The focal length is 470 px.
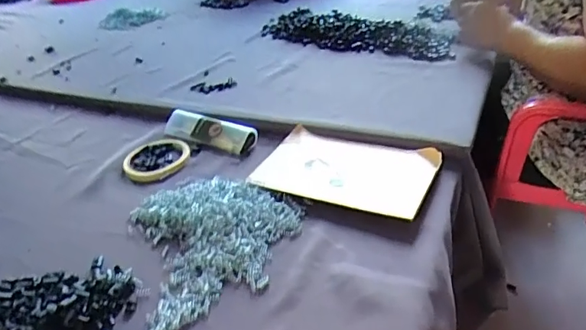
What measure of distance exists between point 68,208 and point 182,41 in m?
0.867

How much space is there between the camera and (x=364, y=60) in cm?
94.8

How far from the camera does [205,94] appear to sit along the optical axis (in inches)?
33.23

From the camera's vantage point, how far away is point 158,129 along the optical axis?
75.8cm

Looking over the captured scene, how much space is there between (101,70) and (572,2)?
2.948 feet

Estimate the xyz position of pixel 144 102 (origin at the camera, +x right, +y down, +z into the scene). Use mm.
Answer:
(-257, -109, 807)

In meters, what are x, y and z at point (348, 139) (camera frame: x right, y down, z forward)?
(0.080, -0.037, 0.664)

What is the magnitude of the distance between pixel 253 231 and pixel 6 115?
0.636 m

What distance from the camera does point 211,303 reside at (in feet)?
1.405

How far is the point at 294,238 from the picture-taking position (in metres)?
0.503

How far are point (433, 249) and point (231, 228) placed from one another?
0.211 meters

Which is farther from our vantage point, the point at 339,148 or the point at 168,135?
the point at 168,135

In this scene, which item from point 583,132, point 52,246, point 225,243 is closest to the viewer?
point 225,243

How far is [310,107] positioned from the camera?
84.0cm

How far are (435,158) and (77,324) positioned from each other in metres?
0.441

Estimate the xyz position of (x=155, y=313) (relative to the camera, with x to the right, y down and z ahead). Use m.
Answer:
(-0.125, 0.134, 0.421)

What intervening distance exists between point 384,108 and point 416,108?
60mm

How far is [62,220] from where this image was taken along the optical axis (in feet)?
1.896

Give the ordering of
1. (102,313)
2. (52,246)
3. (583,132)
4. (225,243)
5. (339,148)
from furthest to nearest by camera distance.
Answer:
(583,132)
(339,148)
(52,246)
(225,243)
(102,313)

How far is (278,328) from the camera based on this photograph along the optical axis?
400mm

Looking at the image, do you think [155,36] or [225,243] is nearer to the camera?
[225,243]

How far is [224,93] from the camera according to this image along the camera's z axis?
0.841m

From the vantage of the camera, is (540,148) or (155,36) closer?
(540,148)
